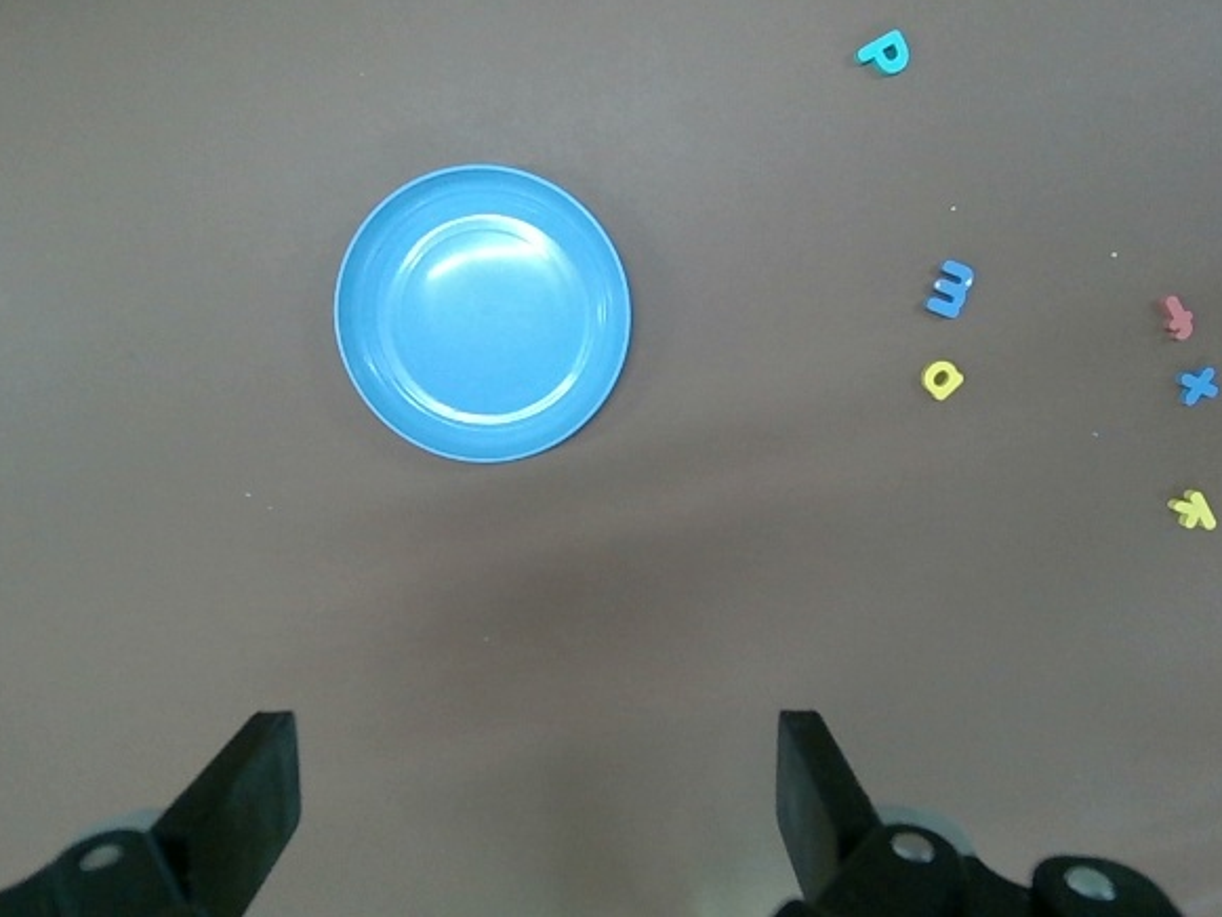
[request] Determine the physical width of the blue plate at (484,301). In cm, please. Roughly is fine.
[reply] 20
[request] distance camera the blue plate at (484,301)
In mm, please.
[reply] 561
